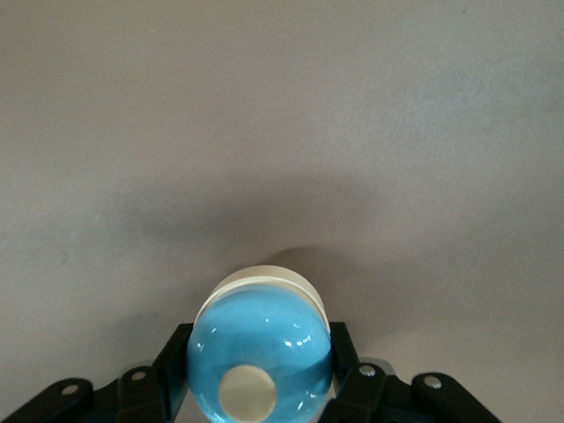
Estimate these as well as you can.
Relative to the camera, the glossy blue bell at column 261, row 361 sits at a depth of 4.8 in.
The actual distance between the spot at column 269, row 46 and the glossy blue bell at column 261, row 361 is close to 5.5 in.
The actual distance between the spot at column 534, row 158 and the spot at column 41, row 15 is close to 9.9 in.
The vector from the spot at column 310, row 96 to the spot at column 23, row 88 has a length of 5.8 in.
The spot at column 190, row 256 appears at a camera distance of 7.0 in.
